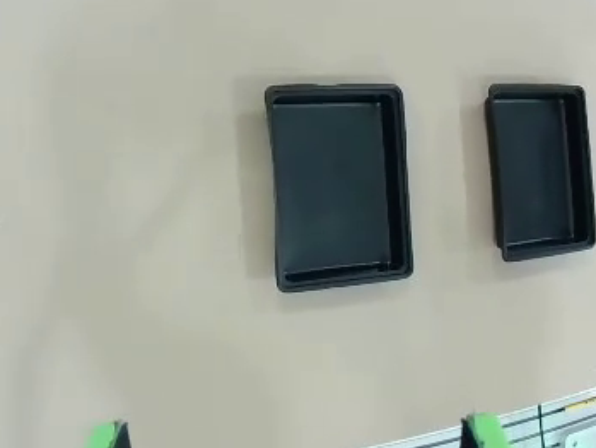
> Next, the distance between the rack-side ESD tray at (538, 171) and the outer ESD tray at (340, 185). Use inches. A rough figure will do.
10 inches
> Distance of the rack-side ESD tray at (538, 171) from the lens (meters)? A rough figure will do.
0.67 meters
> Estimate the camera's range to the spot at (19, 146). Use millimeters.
518 millimeters
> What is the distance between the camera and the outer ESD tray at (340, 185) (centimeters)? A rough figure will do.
60 centimeters
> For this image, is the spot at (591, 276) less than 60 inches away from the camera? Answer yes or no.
yes
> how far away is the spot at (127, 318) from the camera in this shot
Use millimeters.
553 millimeters
